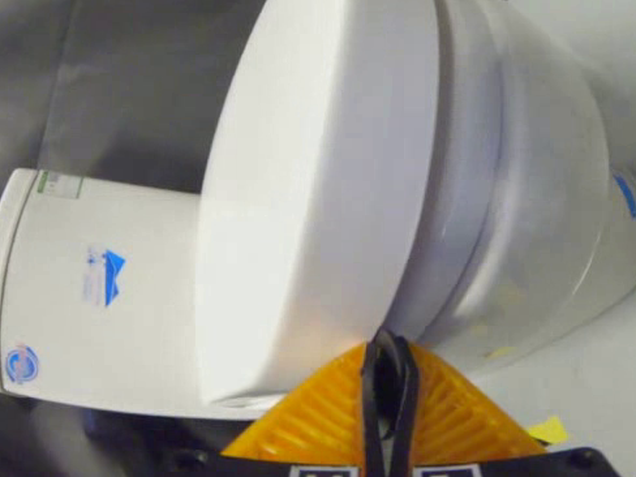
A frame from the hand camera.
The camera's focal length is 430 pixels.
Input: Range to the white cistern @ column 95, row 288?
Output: 45.7 cm.
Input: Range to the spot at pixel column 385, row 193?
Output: 11.6 cm.
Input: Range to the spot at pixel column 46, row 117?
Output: 61.1 cm.
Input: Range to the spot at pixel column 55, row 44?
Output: 51.4 cm.
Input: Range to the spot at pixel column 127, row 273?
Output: 48.6 cm.
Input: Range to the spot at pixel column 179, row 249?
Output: 52.5 cm.
